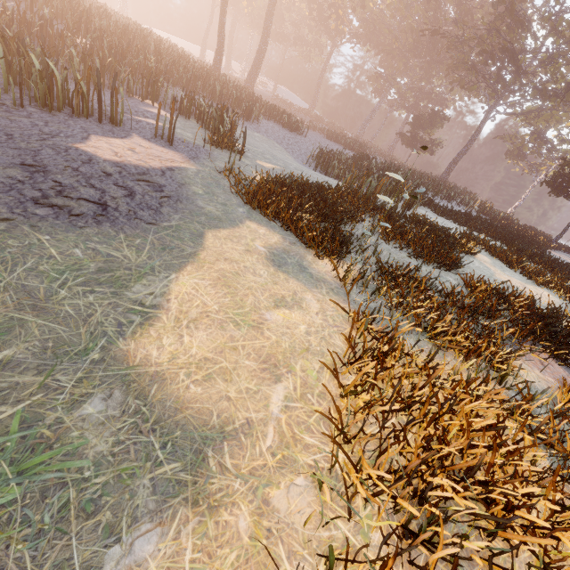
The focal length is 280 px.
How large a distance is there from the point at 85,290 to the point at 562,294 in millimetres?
13392

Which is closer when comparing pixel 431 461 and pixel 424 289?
pixel 431 461

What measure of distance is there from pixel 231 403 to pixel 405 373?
1950 mm

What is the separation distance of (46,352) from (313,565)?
2341 millimetres

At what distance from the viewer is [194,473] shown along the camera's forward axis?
187cm

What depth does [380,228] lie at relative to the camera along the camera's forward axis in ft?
27.1

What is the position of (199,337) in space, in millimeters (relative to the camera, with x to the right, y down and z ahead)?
(-848, 514, 2811)

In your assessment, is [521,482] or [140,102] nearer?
[521,482]

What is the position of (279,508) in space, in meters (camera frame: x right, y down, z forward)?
(-0.04, 1.47, 1.88)

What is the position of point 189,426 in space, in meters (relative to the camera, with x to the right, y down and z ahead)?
(-0.70, 1.04, 2.10)

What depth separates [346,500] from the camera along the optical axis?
2.07 metres

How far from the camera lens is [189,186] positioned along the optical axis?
598 centimetres

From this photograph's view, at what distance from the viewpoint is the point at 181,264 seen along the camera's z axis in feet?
12.1

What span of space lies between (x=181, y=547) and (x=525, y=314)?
7990mm

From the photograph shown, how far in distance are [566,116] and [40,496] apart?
158 feet

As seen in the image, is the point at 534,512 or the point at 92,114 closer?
the point at 534,512

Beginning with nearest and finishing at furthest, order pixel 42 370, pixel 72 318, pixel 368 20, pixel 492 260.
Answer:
pixel 42 370
pixel 72 318
pixel 492 260
pixel 368 20

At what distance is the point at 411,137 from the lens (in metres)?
37.2

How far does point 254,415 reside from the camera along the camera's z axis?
7.70 ft

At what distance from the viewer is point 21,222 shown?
10.7ft

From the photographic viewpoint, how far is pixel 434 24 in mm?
41906

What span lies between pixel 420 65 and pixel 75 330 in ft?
203

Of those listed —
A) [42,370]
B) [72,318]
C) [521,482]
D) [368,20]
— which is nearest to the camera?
[42,370]
